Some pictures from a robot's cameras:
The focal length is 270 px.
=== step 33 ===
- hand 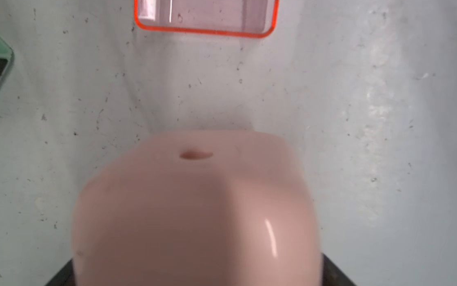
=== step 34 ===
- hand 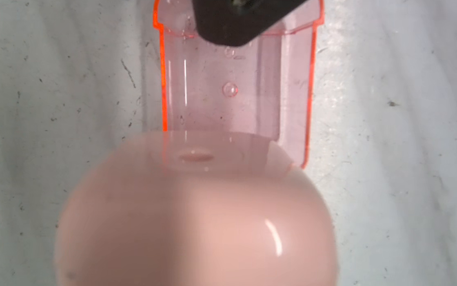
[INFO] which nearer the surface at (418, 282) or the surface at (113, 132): The surface at (113, 132)
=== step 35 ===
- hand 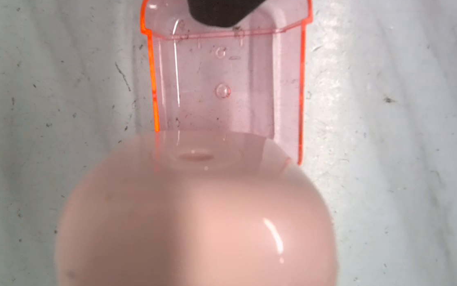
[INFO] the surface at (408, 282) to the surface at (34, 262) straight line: 16.9 cm
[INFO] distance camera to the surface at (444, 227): 13.8 cm
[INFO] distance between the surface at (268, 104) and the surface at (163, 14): 5.7 cm
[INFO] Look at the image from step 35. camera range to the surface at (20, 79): 10.8 cm
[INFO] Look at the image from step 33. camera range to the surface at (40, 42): 12.0 cm
